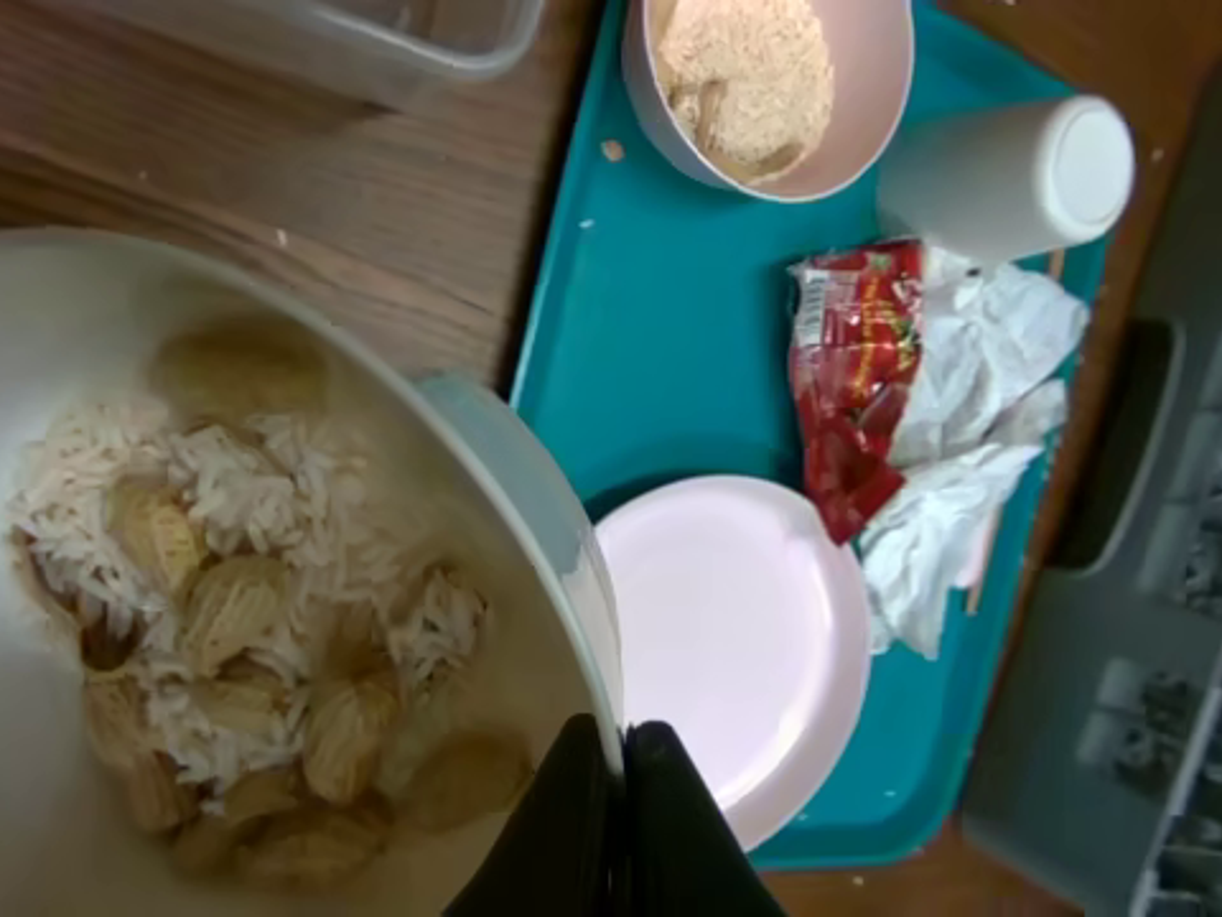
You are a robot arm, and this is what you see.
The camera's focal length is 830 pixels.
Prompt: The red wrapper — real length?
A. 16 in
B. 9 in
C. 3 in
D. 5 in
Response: D. 5 in

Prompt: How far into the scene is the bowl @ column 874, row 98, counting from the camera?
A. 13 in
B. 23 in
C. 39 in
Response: A. 13 in

